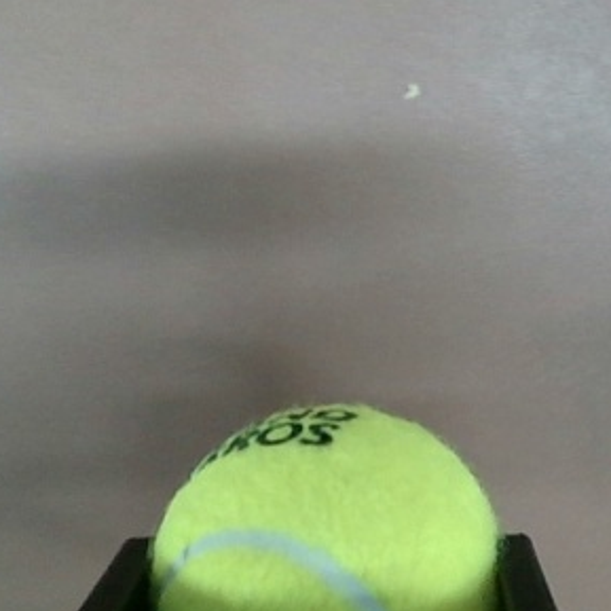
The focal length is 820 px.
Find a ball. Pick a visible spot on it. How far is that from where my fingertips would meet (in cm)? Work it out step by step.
Where the fingertips would meet: at (327, 569), depth ≈ 16.4 cm
Ball: at (326, 552), depth ≈ 12.3 cm
Forward = object depth − fingertip depth = 12.3 − 16.4 = -4.1 cm
Right of the fingertips ≈ 0.3 cm
Down from the fingertips ≈ -1.7 cm
Distance = √(forward² + right² + down²) = √((-4.1)² + 0.3² + (-1.7)²) = 4.4 cm
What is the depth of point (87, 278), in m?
0.263
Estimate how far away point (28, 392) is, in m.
0.270
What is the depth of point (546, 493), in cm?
26.5
